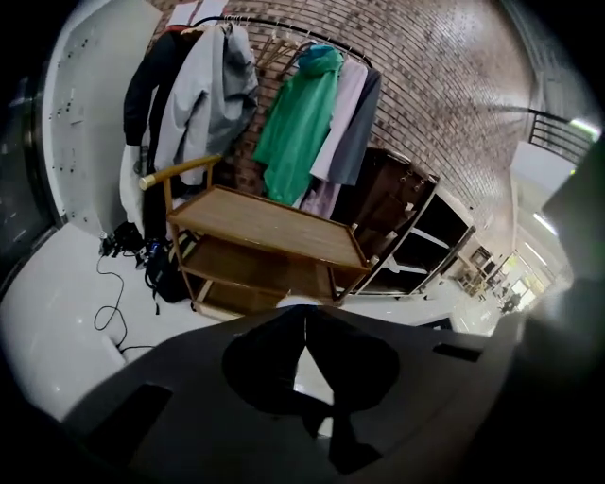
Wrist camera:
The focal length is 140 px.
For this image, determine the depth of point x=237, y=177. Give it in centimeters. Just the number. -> 90.5
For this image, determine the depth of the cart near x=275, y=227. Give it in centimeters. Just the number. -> 46.8
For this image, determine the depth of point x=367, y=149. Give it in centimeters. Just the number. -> 63.3
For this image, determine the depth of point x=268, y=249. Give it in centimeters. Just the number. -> 37.5
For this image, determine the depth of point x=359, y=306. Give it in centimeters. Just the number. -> 112.5
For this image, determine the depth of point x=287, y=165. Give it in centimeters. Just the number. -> 51.8
